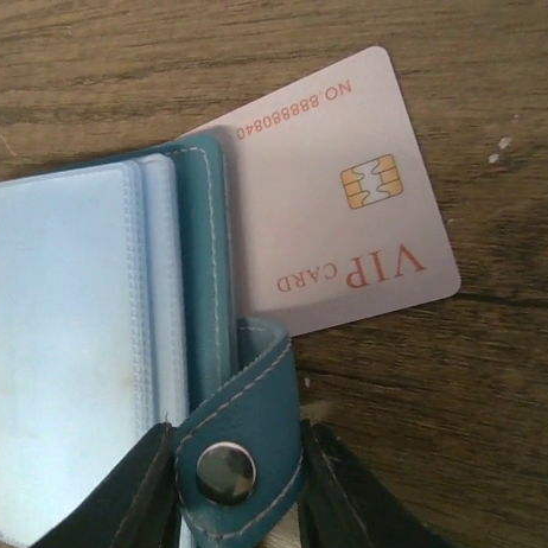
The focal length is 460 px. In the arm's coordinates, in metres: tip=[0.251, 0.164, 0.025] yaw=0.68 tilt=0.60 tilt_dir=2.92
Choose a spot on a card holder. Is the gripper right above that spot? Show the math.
Card holder: pixel (203, 255)
Spot straight below the gripper: (239, 451)
Offset right in the image ≈ -0.009 m
Offset up in the image ≈ 0.040 m
Image right, in the arm's axes = (cos(yaw), sin(yaw)) = (cos(0.68), sin(0.68)) = (0.778, 0.629)
Image up, in the arm's axes = (-sin(yaw), cos(yaw)) = (-0.629, 0.778)
Move = offset right × image right + offset up × image up = -0.009 × (0.778, 0.629) + 0.040 × (-0.629, 0.778) = (-0.032, 0.025) m
Goal = tip + move = (0.251, 0.164) + (-0.032, 0.025) = (0.219, 0.189) m
Length of the move = √((-0.032)² + 0.025²) = 0.041 m
Lined up (within 0.02 m)? 0.041 ≥ 0.02, so no
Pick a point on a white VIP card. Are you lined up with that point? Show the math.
White VIP card: pixel (329, 201)
Spot straight below the gripper: (239, 451)
Offset right in the image ≈ 0.017 m
Offset up in the image ≈ 0.052 m
Image right, in the arm's axes = (cos(yaw), sin(yaw)) = (cos(0.68), sin(0.68)) = (0.778, 0.629)
Image up, in the arm's axes = (-sin(yaw), cos(yaw)) = (-0.629, 0.778)
Move = offset right × image right + offset up × image up = 0.017 × (0.778, 0.629) + 0.052 × (-0.629, 0.778) = (-0.019, 0.051) m
Goal = tip + move = (0.251, 0.164) + (-0.019, 0.051) = (0.232, 0.215) m
Length of the move = √((-0.019)² + 0.051²) = 0.054 m
Lined up (within 0.02 m)? 0.054 ≥ 0.02, so no
